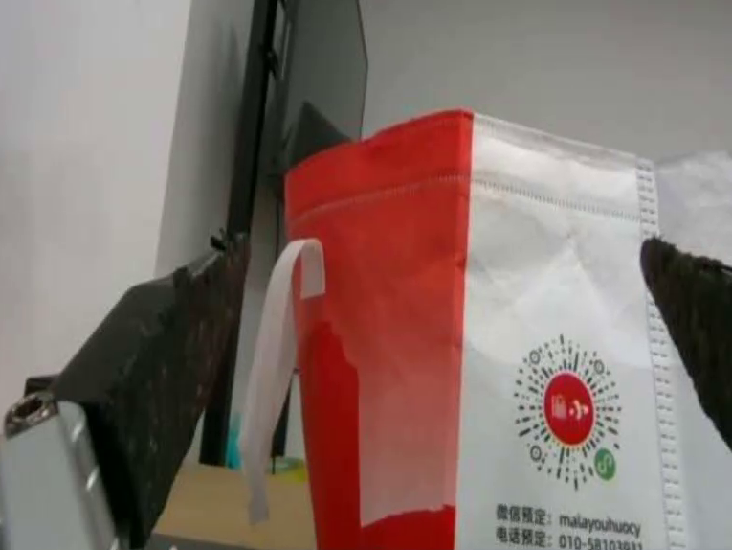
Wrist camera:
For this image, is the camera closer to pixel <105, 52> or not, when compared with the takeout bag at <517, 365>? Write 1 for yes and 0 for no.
0
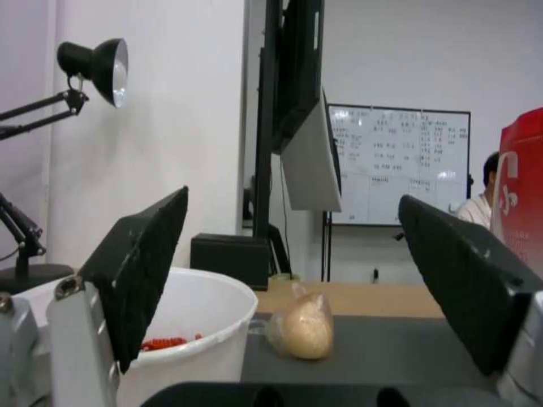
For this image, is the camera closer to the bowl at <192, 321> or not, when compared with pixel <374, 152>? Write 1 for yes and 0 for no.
1
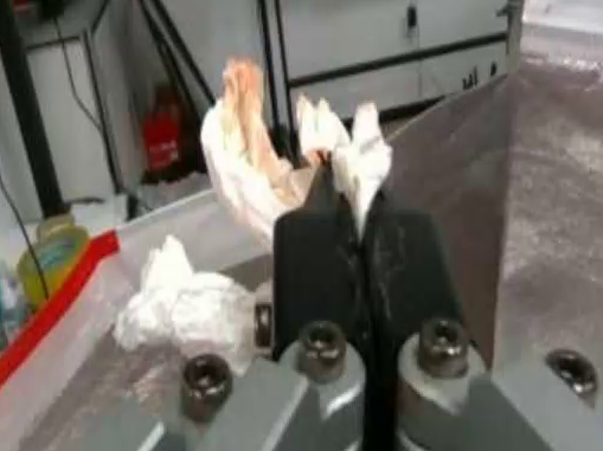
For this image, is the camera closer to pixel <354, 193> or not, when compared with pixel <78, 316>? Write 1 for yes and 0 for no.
1
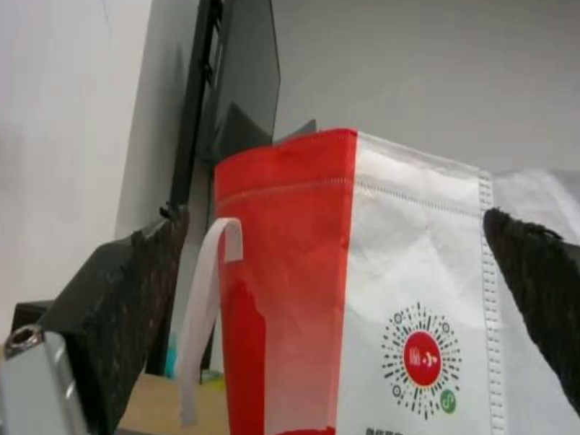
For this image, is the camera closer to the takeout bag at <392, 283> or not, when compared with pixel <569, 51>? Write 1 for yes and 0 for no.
1
